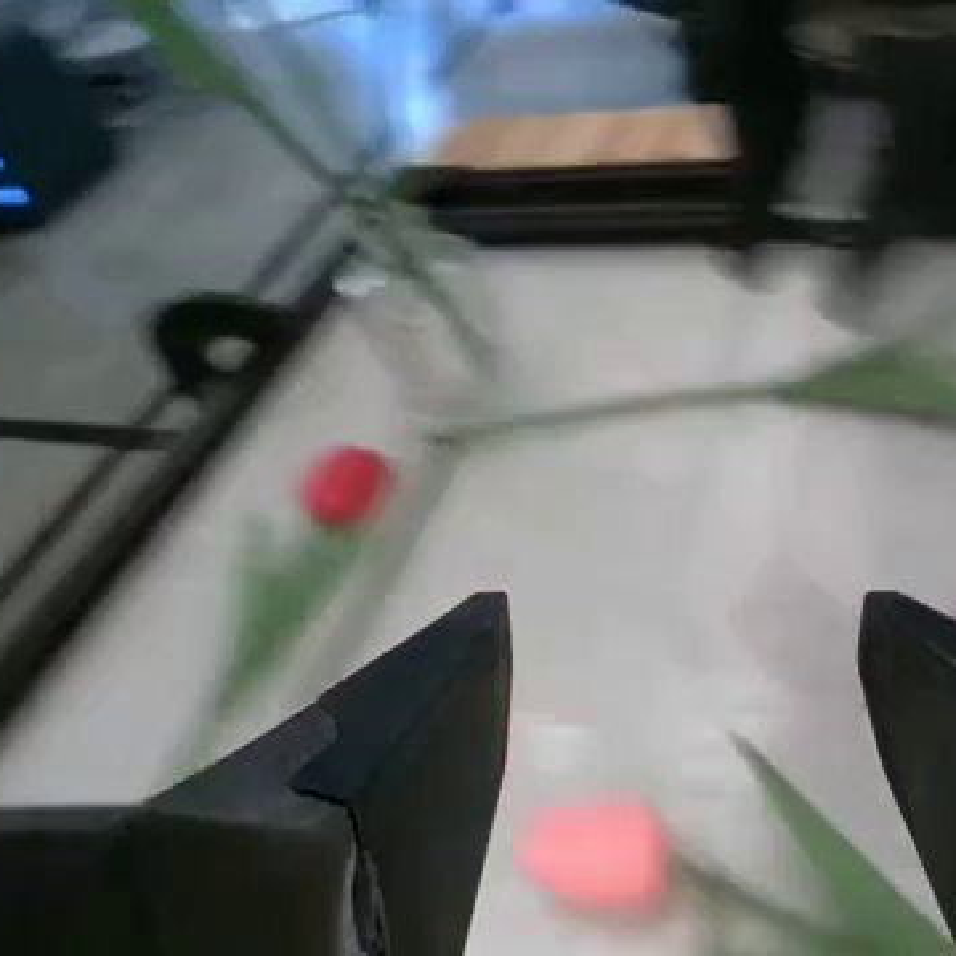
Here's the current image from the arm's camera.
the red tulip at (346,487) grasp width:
3.8 cm
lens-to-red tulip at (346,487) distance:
40.9 cm
